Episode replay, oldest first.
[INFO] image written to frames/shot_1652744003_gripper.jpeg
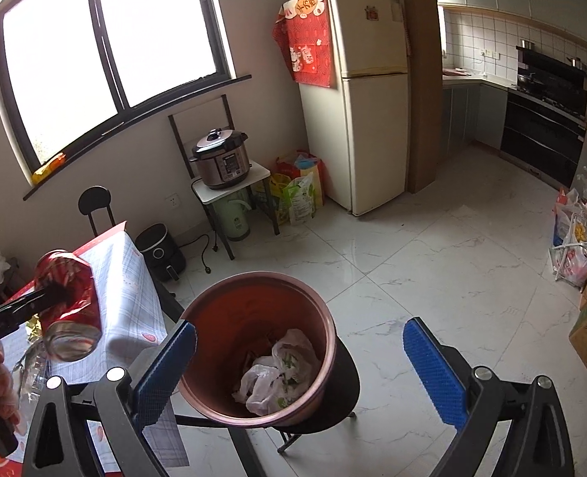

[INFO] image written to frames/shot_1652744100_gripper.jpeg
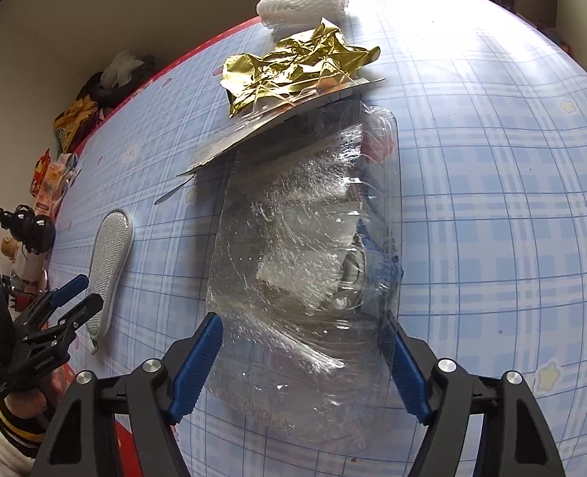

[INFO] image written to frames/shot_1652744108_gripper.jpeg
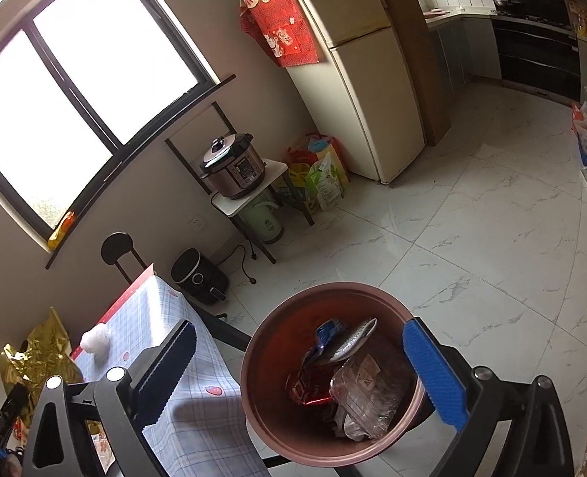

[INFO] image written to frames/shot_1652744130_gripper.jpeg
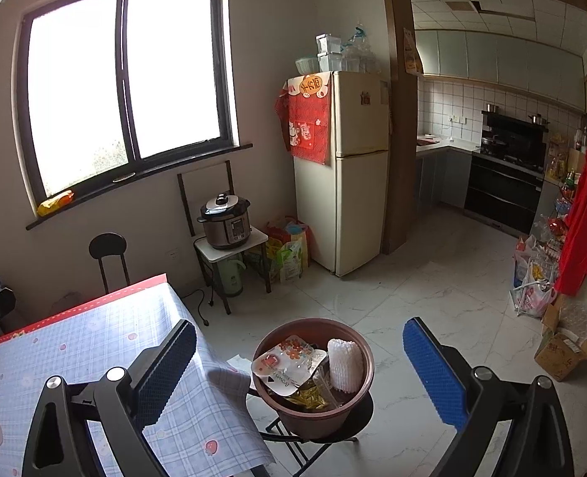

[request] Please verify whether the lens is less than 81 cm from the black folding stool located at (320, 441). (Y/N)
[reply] Y
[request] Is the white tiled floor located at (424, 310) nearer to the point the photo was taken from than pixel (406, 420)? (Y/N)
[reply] N
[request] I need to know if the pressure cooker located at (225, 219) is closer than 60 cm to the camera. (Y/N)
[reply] N
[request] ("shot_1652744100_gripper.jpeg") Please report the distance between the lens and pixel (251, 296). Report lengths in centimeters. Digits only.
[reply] 11.3
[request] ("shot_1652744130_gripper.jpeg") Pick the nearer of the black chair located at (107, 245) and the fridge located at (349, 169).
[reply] black chair
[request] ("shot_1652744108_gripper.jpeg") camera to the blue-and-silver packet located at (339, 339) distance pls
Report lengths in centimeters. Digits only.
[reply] 36.7
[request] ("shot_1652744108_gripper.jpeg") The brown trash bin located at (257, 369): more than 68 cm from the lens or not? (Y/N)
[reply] N
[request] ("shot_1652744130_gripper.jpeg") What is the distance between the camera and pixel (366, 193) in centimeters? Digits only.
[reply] 162.0
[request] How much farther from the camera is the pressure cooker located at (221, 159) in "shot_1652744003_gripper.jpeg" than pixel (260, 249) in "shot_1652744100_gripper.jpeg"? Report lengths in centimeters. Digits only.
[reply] 102.7
